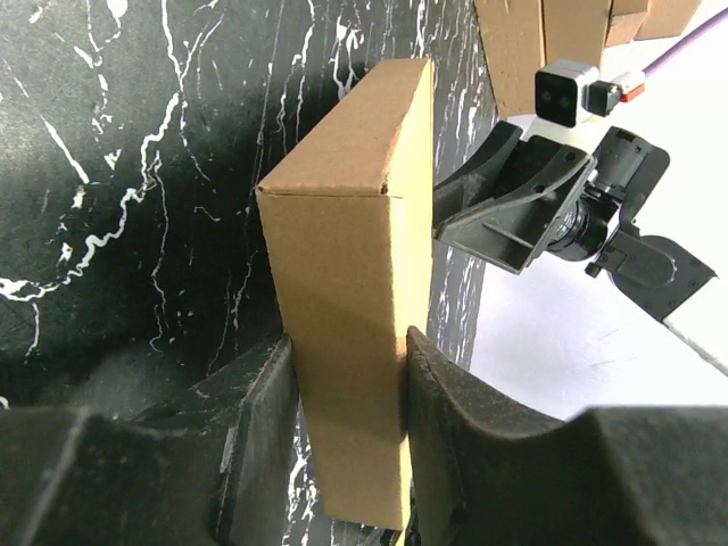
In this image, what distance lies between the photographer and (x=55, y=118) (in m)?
0.11

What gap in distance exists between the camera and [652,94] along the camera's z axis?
687 millimetres

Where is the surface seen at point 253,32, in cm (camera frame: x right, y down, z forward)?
(-3.9, -9.4, 17.0)

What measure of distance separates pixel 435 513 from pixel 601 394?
2.372 feet

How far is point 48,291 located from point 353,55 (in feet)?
0.64

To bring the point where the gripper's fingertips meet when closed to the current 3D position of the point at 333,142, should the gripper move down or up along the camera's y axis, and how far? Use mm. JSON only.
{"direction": "up", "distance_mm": 56}

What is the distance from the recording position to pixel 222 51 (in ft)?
0.52

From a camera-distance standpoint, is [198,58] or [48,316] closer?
[48,316]

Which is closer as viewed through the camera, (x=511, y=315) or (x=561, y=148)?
(x=561, y=148)

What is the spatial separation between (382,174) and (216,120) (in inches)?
3.49

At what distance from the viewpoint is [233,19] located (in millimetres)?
160

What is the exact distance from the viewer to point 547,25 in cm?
46.4

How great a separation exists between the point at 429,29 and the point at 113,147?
29.5 cm

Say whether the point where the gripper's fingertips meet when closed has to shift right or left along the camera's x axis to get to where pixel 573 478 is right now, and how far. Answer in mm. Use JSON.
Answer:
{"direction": "right", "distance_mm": 21}

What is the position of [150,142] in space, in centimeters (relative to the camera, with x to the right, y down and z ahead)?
(-6.3, -4.1, 13.6)

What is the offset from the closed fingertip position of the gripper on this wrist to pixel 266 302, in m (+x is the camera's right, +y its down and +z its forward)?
(-0.038, -0.007, 0.052)

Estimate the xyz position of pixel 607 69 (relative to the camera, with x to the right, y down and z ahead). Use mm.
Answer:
(408, -333, 713)

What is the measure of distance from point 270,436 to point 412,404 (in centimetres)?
3.9

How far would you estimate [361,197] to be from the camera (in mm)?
96

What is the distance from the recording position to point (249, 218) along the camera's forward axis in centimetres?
18.3

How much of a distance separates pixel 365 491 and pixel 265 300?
0.09 meters

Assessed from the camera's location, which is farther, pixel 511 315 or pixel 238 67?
pixel 511 315

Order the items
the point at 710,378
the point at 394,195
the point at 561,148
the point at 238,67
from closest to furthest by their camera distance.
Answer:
the point at 394,195
the point at 238,67
the point at 561,148
the point at 710,378

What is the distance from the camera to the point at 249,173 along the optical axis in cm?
18.0

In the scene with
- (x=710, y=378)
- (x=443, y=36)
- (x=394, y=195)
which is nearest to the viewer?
(x=394, y=195)

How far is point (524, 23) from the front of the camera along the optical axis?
1.514ft

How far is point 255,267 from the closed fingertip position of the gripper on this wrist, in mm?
63
